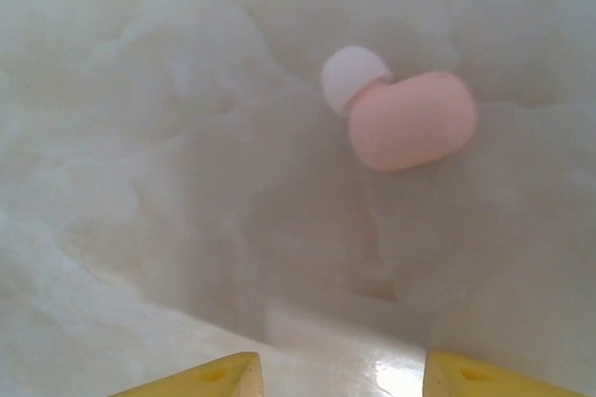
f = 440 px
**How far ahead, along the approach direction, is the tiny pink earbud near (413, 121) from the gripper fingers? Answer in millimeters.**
12 millimeters.

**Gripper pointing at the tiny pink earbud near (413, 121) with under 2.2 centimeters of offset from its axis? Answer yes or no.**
No.

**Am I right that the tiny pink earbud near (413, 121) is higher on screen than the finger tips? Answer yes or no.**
Yes.

